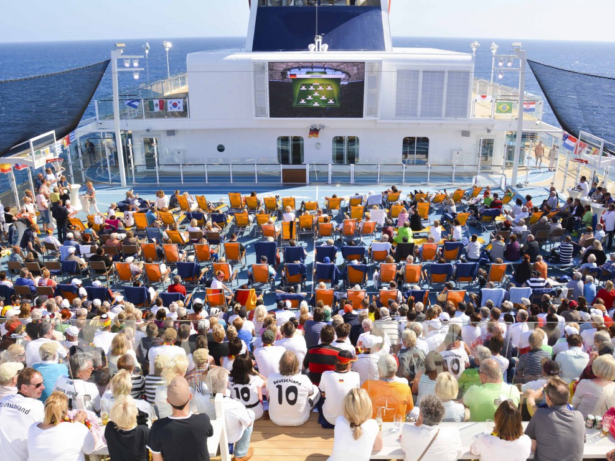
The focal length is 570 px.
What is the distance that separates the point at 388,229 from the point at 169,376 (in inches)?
358

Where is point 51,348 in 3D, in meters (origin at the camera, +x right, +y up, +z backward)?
(-2.85, -1.32, -6.35)

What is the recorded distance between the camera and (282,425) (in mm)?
5962

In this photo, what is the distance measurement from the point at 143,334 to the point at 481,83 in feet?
71.8

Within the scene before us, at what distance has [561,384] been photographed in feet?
15.7

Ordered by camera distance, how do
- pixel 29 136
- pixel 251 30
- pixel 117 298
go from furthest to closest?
pixel 251 30 > pixel 29 136 > pixel 117 298

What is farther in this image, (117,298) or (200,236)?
(200,236)

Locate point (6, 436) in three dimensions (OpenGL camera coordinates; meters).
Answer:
(-2.56, -1.75, -4.85)

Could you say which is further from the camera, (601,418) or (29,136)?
(29,136)

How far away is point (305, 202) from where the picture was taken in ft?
56.5

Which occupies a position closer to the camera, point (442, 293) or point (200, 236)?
point (442, 293)

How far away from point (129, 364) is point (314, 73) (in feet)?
54.6

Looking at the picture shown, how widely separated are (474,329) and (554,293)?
369 cm

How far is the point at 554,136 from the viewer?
23.3 m

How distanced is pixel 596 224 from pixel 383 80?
31.4 feet

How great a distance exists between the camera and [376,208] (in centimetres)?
1538

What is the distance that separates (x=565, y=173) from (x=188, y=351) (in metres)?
17.1

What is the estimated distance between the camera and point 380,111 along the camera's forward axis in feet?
71.3

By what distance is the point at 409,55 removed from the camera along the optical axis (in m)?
21.6

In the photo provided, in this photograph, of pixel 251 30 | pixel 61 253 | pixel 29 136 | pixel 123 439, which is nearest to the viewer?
pixel 123 439

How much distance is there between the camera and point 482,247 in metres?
14.7

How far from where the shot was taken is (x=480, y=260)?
1304 centimetres

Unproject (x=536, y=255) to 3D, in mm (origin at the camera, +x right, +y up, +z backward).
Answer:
(5191, -564, -12858)
